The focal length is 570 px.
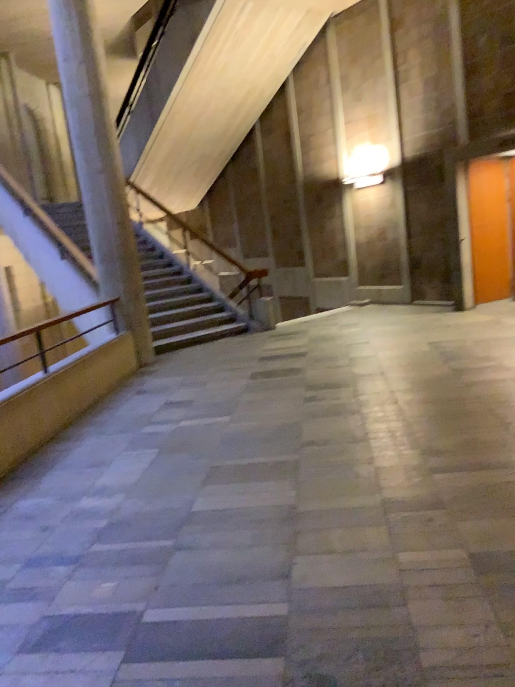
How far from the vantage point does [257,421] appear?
4.34 metres

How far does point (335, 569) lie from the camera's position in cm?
241

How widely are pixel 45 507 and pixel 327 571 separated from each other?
1.85 m

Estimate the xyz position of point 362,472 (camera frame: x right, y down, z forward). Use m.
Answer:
(0.61, 0.79, 3.30)

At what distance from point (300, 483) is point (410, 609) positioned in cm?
122

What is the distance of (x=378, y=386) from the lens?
4.81 metres

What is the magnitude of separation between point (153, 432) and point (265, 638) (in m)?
2.55

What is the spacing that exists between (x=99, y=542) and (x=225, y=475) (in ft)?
2.88

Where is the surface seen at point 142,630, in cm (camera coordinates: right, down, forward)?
(-44, 113, 219)

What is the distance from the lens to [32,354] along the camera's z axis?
4.82m

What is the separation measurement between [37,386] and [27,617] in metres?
2.55

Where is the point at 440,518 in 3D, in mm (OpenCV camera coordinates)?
(865, 857, 2686)

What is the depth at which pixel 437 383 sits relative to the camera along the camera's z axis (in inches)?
185

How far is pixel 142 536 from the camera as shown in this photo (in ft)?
9.51

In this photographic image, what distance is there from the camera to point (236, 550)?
8.73 feet

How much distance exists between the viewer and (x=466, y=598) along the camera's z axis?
2.12 m

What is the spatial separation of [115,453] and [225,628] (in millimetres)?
2191

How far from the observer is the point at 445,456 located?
336cm
